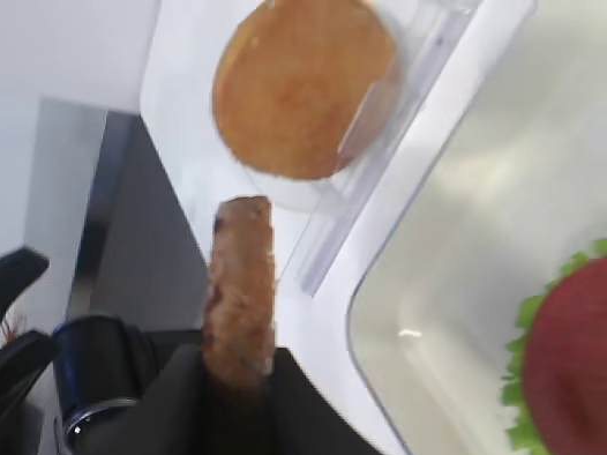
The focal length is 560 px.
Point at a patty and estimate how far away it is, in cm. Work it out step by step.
Pixel: (240, 278)
Edges: (208, 374), (268, 376)
Span in the image = sqrt((268 - 208)**2 + (376 - 374)**2) = 60 px
Actual span ~ 1.1 cm
Depth = focal length * actual span / span in the image = 560 * 1.1 / 60 = 10.3 cm
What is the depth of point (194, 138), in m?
0.56
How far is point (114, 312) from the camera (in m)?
0.82
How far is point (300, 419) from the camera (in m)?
0.09
